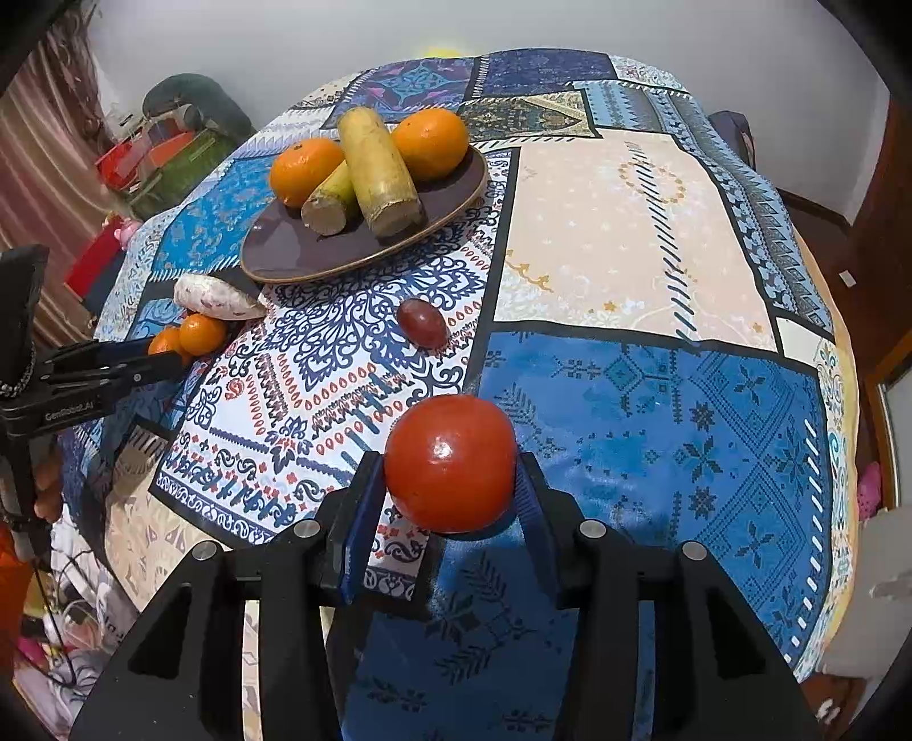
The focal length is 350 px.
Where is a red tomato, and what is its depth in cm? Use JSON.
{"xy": [451, 448], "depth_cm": 10.5}
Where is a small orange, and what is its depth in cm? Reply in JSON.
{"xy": [432, 140], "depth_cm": 20.4}
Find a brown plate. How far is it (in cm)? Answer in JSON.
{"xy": [280, 251], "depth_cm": 23.4}
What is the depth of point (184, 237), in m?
0.30
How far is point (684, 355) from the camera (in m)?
0.14
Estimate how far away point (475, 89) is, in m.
0.39
